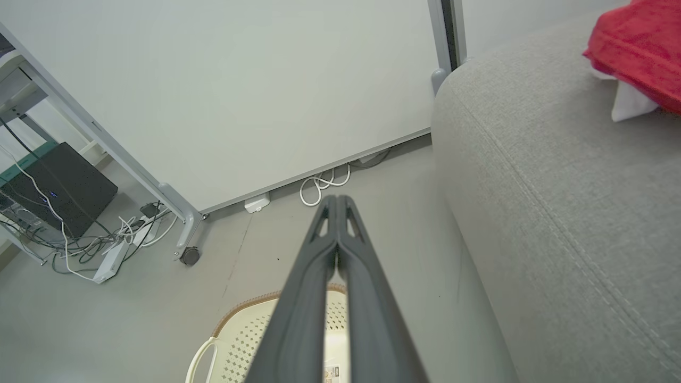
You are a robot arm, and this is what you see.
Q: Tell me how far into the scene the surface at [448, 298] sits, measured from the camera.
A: 50.5 centimeters.
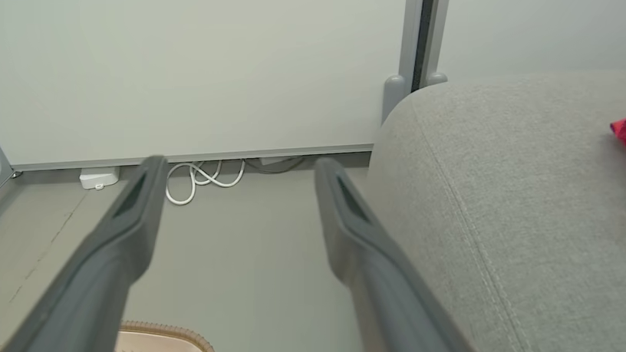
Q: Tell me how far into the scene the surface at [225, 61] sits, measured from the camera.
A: 72.9 centimeters.
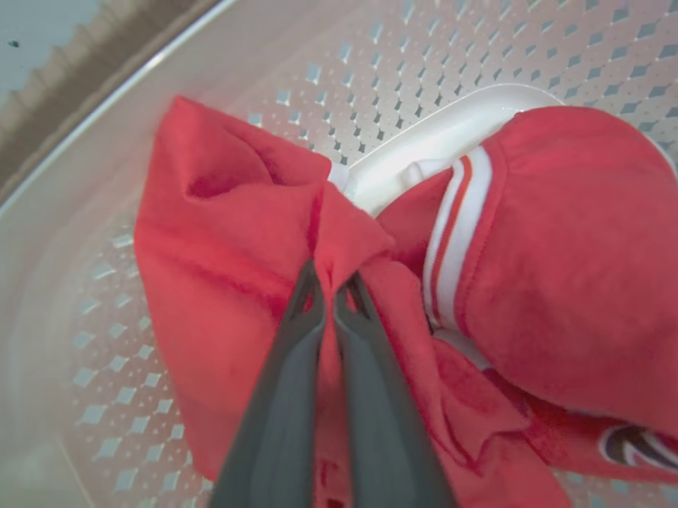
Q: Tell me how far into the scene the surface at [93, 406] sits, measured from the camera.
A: 12.0 centimeters.
